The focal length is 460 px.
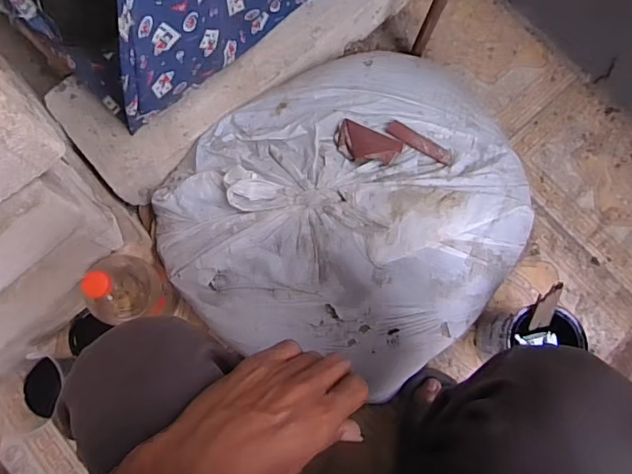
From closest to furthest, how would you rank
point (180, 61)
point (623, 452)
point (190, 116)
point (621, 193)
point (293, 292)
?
point (623, 452) → point (180, 61) → point (293, 292) → point (190, 116) → point (621, 193)

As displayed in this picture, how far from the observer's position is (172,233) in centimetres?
69.4

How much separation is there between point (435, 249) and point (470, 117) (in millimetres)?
202

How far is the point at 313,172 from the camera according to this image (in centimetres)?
64.5

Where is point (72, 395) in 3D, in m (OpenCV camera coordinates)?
(-0.155, 0.101, 0.292)

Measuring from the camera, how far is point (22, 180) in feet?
1.460

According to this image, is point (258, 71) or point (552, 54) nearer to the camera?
point (258, 71)

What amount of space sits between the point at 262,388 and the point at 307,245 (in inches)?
14.25

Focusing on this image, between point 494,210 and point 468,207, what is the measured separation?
36 mm

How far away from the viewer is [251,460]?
0.851 ft

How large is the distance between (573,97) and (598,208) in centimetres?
20.1

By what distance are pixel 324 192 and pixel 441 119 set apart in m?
0.205

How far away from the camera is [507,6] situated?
0.843 m

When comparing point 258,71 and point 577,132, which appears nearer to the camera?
point 258,71

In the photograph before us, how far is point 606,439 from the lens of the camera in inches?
10.83

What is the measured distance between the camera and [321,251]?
2.091ft

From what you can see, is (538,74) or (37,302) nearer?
(37,302)

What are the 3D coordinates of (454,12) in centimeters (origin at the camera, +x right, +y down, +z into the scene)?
(25.3, -41.1, 84.2)

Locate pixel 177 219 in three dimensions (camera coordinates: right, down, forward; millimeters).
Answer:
(-206, -26, 682)

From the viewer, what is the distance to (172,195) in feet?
2.200

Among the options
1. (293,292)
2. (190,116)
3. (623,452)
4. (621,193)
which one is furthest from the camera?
(621,193)

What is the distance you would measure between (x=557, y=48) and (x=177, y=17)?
2.201 ft

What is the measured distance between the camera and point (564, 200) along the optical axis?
0.766 metres
